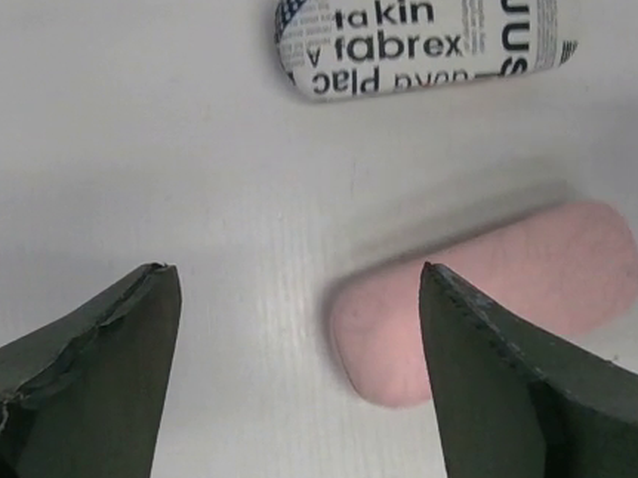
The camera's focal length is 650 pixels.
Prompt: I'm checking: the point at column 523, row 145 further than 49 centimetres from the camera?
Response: No.

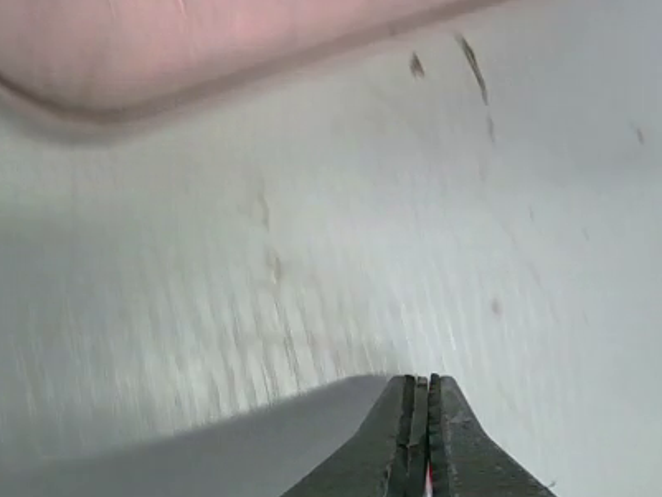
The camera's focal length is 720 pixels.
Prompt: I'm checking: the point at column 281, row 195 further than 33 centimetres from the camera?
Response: No.

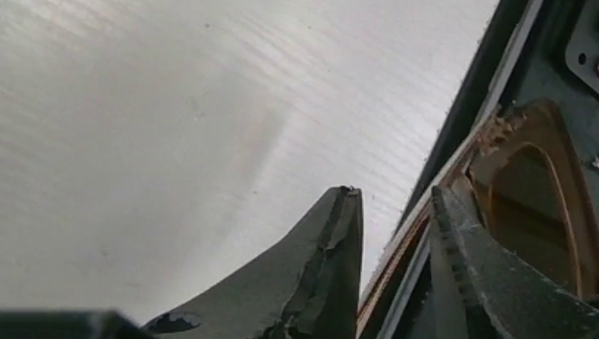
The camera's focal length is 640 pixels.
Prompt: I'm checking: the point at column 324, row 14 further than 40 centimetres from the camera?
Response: No.

